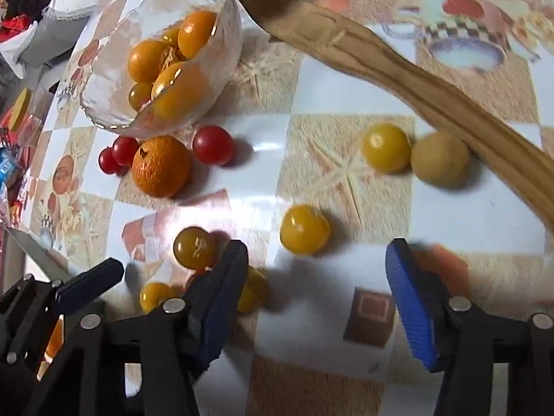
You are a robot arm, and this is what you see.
i need the depth for the round tan rough-skinned fruit at (441, 157)
(A) 24.2 centimetres
(B) 7.5 centimetres
(C) 11.1 centimetres
(D) 16.4 centimetres
C
What's the glossy yellow cherry tomato at (384, 144)'s width?
2.1 centimetres.
How far is the glossy yellow cherry tomato at (384, 144) from where the picture was taken?
(A) 6.7 centimetres
(B) 2.0 centimetres
(C) 3.7 centimetres
(D) 12.3 centimetres
D
In three-dimensional space, how far apart are the round tan rough-skinned fruit at (441, 157) and the glossy yellow cherry tomato at (384, 144)?
(A) 1.4 centimetres
(B) 7.9 centimetres
(C) 2.4 centimetres
(D) 4.4 centimetres
C
